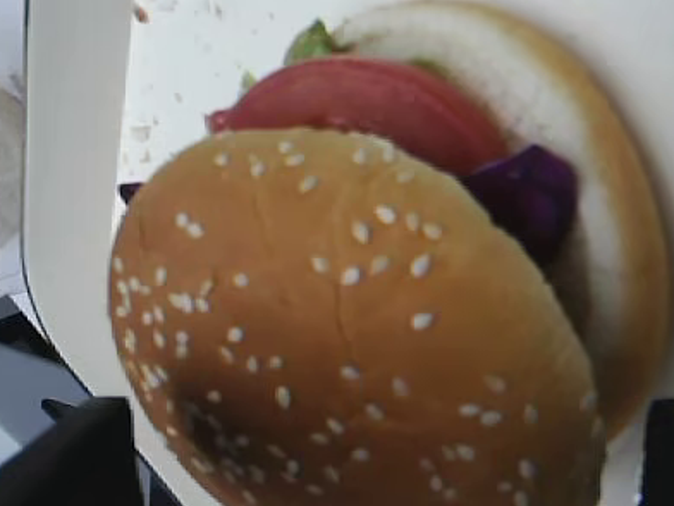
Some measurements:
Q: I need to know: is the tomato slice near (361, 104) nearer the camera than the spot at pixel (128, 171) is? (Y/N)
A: Y.
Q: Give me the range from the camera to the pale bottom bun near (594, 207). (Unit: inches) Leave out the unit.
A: 4.7
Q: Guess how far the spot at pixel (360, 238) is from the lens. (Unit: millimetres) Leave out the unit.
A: 106
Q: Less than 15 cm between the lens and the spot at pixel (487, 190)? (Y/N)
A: Y.
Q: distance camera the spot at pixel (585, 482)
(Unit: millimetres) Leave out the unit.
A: 113
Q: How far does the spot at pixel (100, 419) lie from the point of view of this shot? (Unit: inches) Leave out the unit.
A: 4.3
